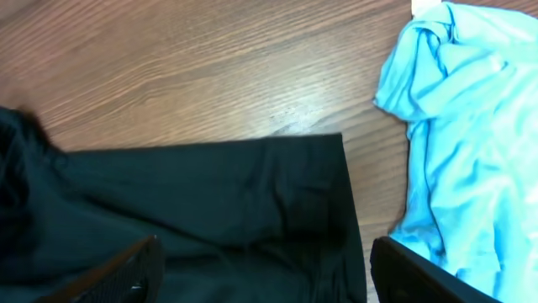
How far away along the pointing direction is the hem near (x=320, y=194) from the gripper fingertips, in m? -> 0.174
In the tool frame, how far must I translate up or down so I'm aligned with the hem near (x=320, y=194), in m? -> 0.092 down
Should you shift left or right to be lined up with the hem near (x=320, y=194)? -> right
